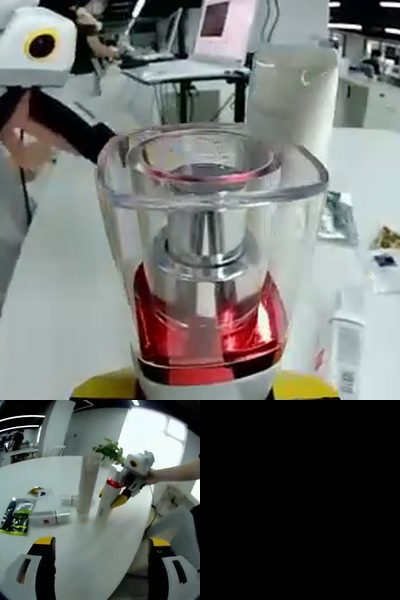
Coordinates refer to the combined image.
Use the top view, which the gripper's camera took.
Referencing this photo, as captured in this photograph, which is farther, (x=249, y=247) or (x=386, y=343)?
(x=386, y=343)

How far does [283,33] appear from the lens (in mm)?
4025

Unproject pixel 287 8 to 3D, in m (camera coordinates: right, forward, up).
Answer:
(1.281, 3.837, 2.981)

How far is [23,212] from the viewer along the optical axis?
14.33 inches

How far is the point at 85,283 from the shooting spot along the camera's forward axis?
0.841 ft

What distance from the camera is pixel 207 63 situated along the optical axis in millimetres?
845

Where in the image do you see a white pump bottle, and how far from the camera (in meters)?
(210, 323), 0.064 meters

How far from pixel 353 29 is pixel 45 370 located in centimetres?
586.9

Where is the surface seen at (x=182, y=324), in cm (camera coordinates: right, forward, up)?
(-0.4, 6.4, -2.8)

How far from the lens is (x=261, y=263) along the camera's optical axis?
0.204 feet

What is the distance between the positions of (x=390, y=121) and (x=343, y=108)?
1.270 meters

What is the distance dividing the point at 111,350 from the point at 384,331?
218mm

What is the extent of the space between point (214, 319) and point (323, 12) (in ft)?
17.433

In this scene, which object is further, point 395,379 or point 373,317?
point 373,317

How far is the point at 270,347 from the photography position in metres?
0.069

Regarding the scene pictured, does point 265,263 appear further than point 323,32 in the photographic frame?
No

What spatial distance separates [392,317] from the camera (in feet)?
0.693

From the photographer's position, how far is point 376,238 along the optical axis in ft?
1.033
